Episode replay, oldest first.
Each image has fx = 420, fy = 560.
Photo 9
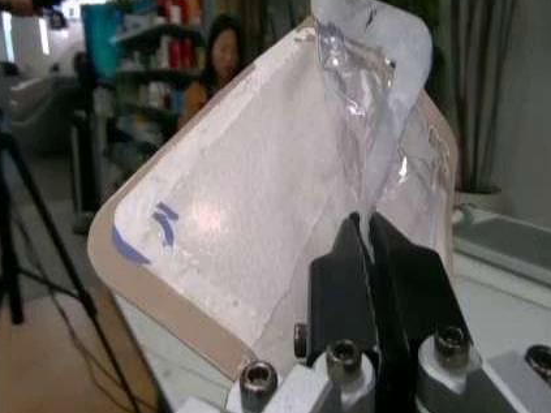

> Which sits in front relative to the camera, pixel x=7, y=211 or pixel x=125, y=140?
Pixel x=7, y=211
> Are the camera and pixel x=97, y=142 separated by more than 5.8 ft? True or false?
True
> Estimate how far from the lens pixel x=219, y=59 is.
7.4 ft
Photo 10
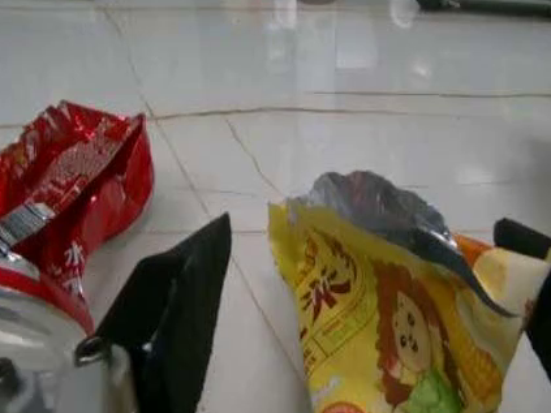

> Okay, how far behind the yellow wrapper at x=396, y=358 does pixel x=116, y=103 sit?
0.7 ft
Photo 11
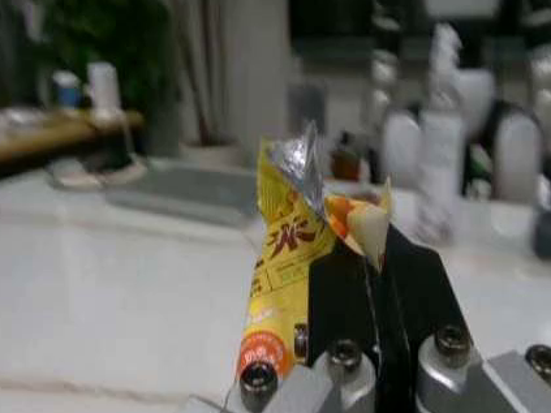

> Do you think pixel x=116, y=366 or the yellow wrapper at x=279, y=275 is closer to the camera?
The yellow wrapper at x=279, y=275
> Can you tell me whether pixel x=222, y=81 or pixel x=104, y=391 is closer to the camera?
Pixel x=104, y=391
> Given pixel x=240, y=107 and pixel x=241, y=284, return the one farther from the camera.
Pixel x=240, y=107
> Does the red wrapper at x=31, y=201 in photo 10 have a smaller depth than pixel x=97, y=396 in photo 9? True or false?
True
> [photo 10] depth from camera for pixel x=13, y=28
1.6 ft
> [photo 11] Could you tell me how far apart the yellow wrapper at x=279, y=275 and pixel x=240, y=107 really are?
9.3 ft
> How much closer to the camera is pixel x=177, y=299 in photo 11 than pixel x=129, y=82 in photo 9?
11.7 ft
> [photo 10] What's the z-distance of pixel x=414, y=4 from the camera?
1.8 ft
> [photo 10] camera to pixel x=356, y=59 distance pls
1.3 ft
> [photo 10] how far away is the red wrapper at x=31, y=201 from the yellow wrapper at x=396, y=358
0.4 ft
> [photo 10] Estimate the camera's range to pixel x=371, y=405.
0.4 ft
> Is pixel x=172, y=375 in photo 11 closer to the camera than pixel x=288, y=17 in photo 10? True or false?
True
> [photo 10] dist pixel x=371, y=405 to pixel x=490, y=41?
1.3 ft
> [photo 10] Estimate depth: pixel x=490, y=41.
1.4 ft
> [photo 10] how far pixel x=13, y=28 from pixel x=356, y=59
1.2 ft
